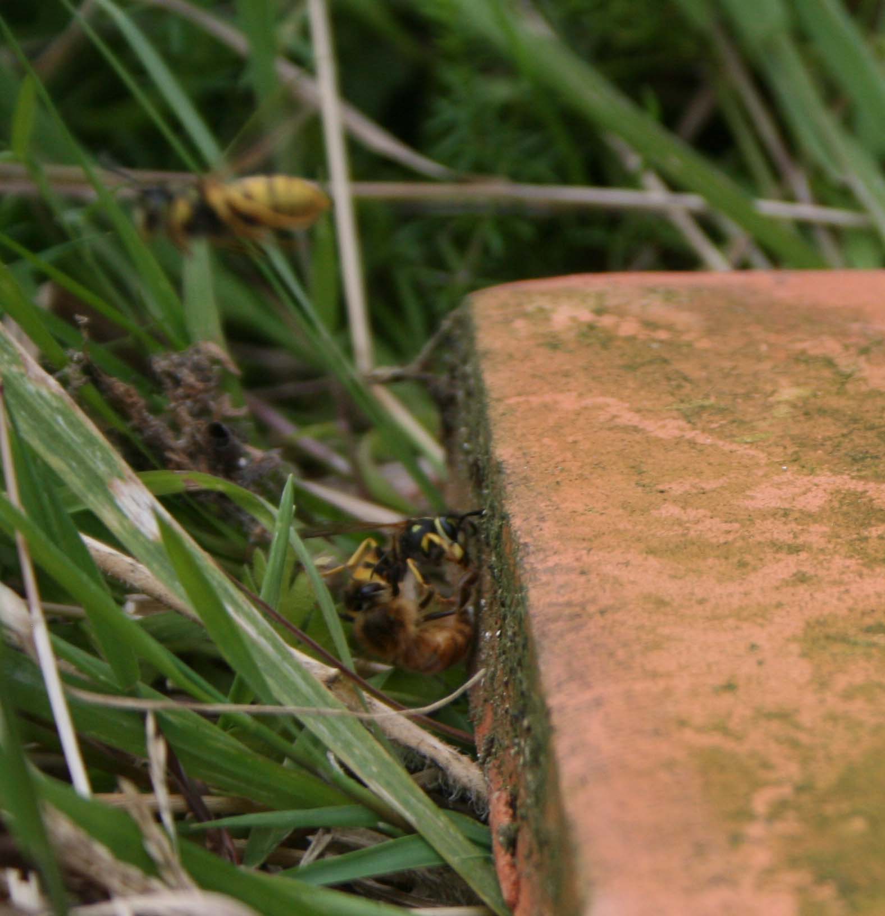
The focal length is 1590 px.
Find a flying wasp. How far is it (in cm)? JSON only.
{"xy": [229, 208], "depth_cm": 11.6}
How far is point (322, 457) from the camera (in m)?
0.120
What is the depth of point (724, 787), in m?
0.067
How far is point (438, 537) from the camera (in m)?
0.094
